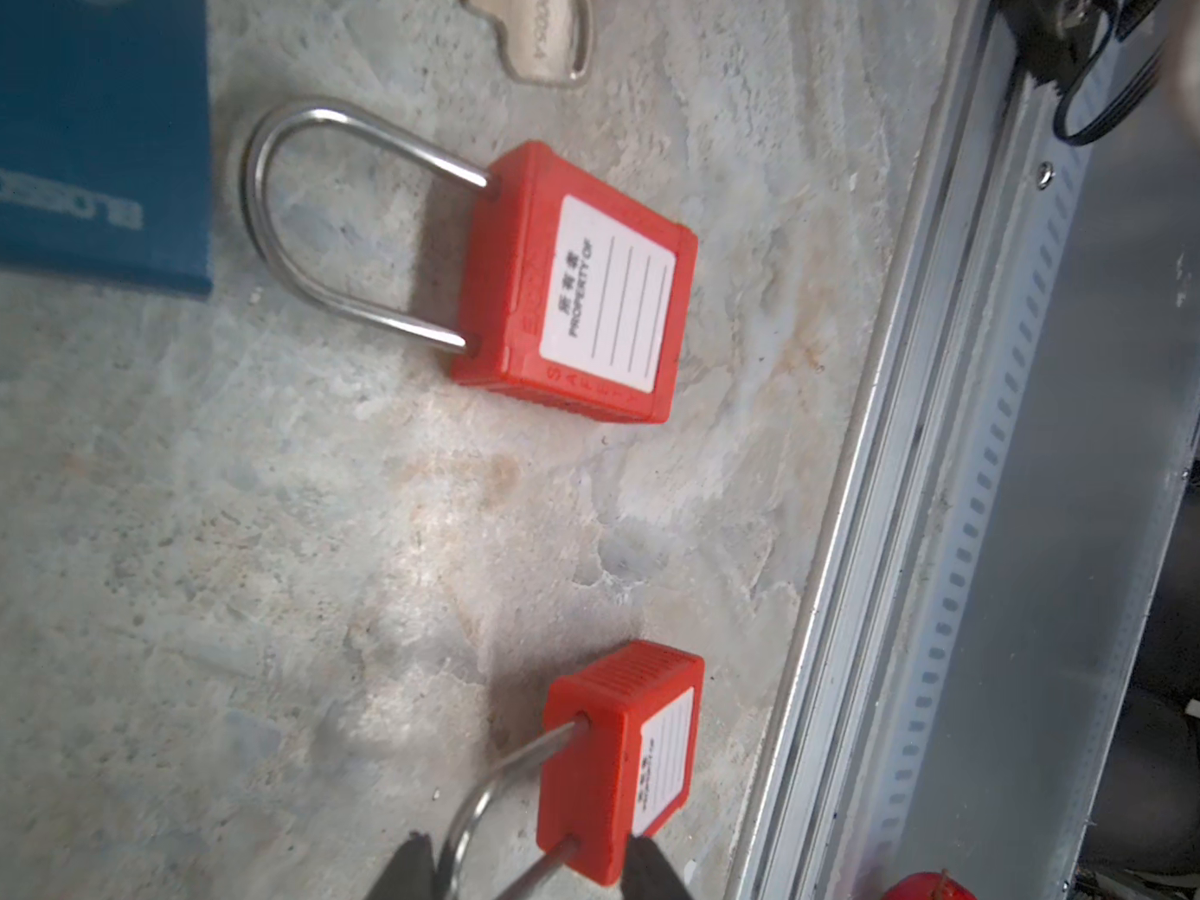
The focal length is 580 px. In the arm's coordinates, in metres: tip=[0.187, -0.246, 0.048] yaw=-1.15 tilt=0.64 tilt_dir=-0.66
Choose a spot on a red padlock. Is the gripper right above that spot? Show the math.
Red padlock: pixel (580, 266)
Spot straight below the gripper: (418, 749)
Error right in the picture ≈ 0.026 m
Error up in the picture ≈ 0.094 m
Picture right, in the arm's axes = (cos(yaw), sin(yaw)) = (cos(-1.15), sin(-1.15)) = (0.408, -0.913)
Picture up, in the arm's axes = (-sin(yaw), cos(yaw)) = (0.913, 0.408)
Move = error right × picture right + error up × picture up = 0.026 × (0.408, -0.913) + 0.094 × (0.913, 0.408) = (0.096, 0.015) m
Goal = tip + move = (0.187, -0.246) + (0.096, 0.015) = (0.283, -0.231) m
Length of the move = √(0.096² + 0.015²) = 0.097 m
Lined up (within 0.02 m)? 0.097 ≥ 0.02, so no
